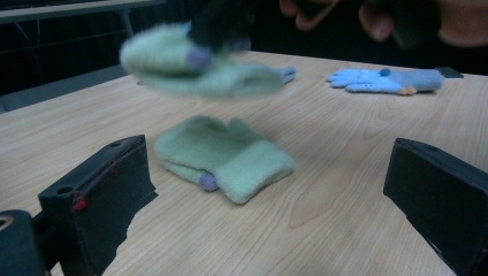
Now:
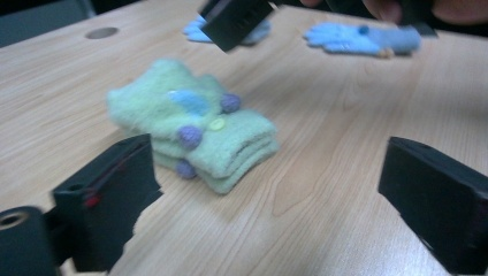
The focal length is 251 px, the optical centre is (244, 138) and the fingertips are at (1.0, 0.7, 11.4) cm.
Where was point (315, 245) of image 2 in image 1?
[332, 256]
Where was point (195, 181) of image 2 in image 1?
[217, 193]
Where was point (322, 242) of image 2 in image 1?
[339, 254]
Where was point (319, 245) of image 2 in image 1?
[336, 257]
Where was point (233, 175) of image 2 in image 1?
[252, 187]
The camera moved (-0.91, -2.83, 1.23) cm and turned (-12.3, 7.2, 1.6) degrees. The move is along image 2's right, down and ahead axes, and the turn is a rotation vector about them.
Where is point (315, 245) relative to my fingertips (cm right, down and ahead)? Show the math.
In image 1: (332, 256)
Lens distortion: small
Corrected for the turn = (332, 256) rotated by (12.3, -7.2, -1.6) degrees = (295, 191)
Disparity in y = 191 - 245 = -54 px
Pixels from centre = 191 - 138 = 53 px
Depth = (focal length × move down - pixels from centre × move ahead) / disparity = (251 × (-2.83) - 53 × 1.23) / (-54) = (-710.33 - 65.19) / (-54) = -775.52 / (-54) = 14.4 cm
Right of the camera = (x - centre x) × depth / focal length = (315 - 244) × 14.4 / 251 = 4.1 cm
Down from the camera = (y - centre y) × depth / focal length = (245 - 138) × 14.4 / 251 = 6.1 cm
Offset = (right, down, depth) - fingertips = (4.1, 6.1, 14.4) - (1.0, 0.7, 11.4) = (3.1, 5.4, 3.0) cm
Between the fingers? no
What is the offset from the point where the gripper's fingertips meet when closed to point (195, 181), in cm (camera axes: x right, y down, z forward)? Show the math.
In image 1: (217, 193)
Lens distortion: small
Corrected for the turn = (217, 193) rotated by (12.3, -7.2, -1.6) degrees = (186, 140)
Disparity in y = 140 - 181 = -41 px
Pixels from centre = 140 - 138 = 2 px
Depth = (focal length × move down - pixels from centre × move ahead) / disparity = (251 × (-2.83) - 2 × 1.23) / (-41) = (-710.33 - 2.46) / (-41) = -712.79 / (-41) = 17.4 cm
Right of the camera = (x - centre x) × depth / focal length = (195 - 244) × 17.4 / 251 = -3.4 cm
Down from the camera = (y - centre y) × depth / focal length = (181 - 138) × 17.4 / 251 = 3.0 cm
Offset = (right, down, depth) - fingertips = (-3.4, 3.0, 17.4) - (1.0, 0.7, 11.4) = (-4.4, 2.3, 6.0) cm
Between the fingers? no
